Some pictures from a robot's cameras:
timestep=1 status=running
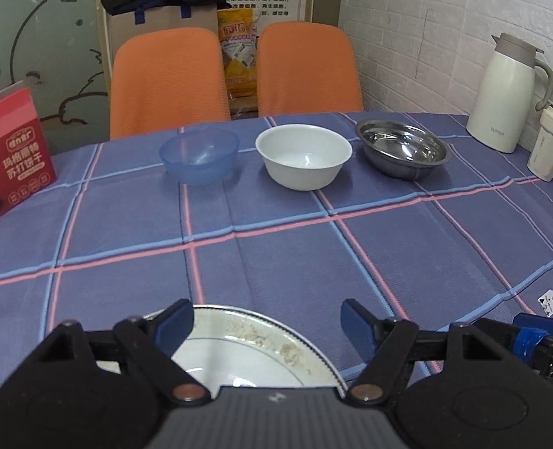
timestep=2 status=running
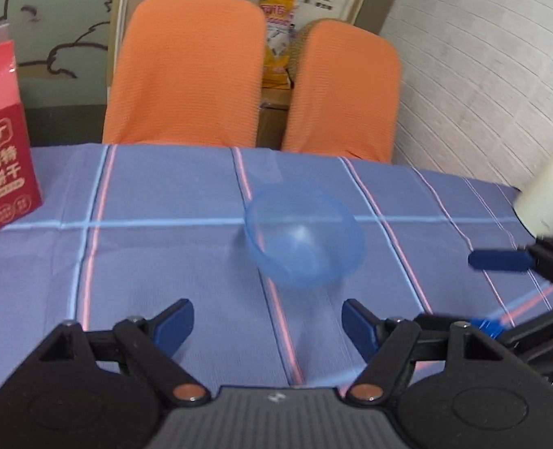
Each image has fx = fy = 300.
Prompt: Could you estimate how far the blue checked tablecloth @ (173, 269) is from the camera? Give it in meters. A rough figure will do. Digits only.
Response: 0.23

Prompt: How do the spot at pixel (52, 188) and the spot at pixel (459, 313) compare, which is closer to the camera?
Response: spot at pixel (52, 188)

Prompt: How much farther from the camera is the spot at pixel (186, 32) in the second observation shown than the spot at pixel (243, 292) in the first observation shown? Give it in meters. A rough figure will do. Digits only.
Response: 0.33

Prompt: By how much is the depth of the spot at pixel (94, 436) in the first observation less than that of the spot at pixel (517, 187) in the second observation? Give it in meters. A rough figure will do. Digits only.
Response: 0.59

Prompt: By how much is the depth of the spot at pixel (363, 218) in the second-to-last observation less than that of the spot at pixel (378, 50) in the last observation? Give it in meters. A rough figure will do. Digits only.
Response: 0.45

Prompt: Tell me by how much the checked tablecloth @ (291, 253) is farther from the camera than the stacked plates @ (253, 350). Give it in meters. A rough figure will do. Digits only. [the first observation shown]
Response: 0.10

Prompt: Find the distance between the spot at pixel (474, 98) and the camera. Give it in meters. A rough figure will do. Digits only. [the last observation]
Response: 0.73

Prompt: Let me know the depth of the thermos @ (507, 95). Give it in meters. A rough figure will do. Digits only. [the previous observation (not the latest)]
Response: 0.44

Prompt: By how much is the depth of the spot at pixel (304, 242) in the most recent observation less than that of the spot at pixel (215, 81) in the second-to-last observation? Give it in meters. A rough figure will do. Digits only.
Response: 0.52

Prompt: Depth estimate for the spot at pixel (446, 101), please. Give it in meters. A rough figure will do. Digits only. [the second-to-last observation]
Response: 0.76

